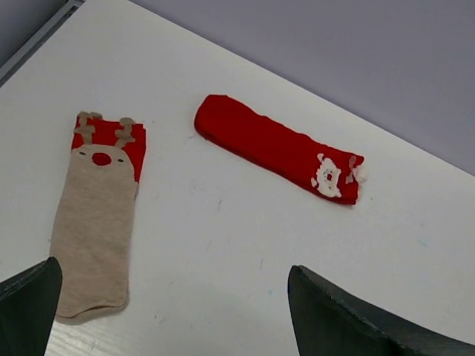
1. Guess the length of the sock at 324,170. I need it in cm. Leave out the unit.
23.4
2. Estimate the distance between the camera and the sock at 324,170. I need it in cm. Leave out the unit.
52.6
